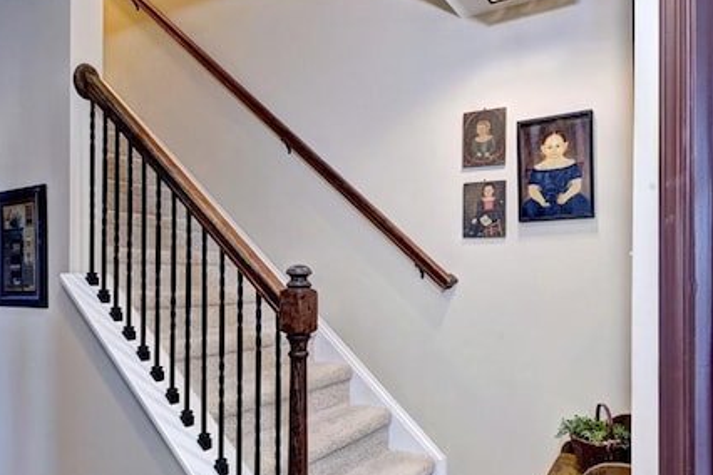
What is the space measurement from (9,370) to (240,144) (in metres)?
1.71

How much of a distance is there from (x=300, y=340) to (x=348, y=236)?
1.35m

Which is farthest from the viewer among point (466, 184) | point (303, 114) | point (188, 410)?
point (303, 114)

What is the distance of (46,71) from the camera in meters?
2.21

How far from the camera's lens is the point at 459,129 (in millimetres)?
2539

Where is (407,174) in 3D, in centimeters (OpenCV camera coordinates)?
(26, -31, 267)

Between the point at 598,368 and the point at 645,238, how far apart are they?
1397mm

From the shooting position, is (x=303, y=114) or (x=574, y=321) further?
(x=303, y=114)

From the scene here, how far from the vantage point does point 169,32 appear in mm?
3643

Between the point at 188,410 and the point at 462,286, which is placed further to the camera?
the point at 462,286

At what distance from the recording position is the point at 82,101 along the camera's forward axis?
2.14 m

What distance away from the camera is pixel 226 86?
336cm

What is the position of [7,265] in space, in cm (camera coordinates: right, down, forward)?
(-140, 12, 227)

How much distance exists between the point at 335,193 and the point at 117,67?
84.7 inches

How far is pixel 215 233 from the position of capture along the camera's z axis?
67.6 inches

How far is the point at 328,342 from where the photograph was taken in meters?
2.79

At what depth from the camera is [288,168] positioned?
3.10 meters

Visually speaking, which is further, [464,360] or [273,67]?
[273,67]

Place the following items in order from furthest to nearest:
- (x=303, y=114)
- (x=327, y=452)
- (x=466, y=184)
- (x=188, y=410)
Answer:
(x=303, y=114) → (x=466, y=184) → (x=327, y=452) → (x=188, y=410)

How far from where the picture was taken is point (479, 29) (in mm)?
2522

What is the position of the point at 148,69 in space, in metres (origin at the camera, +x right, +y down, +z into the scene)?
(-1.40, -1.13, 3.85)

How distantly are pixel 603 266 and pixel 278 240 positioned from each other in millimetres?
1761

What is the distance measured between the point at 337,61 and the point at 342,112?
29 cm
